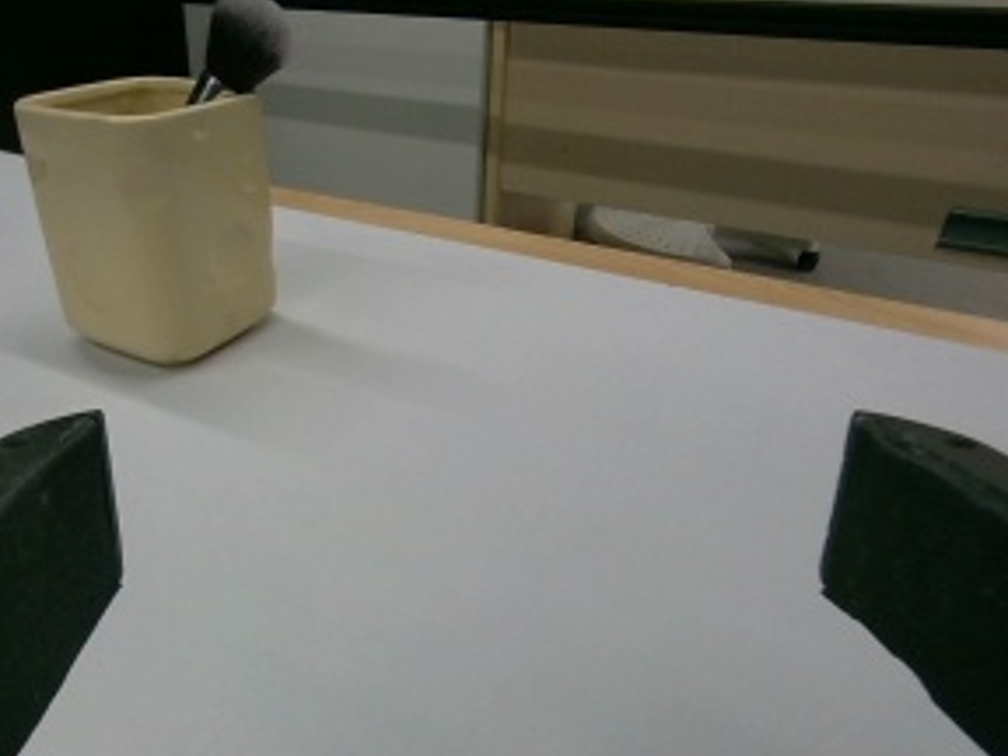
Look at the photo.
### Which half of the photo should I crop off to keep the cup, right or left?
right

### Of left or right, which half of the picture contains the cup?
left

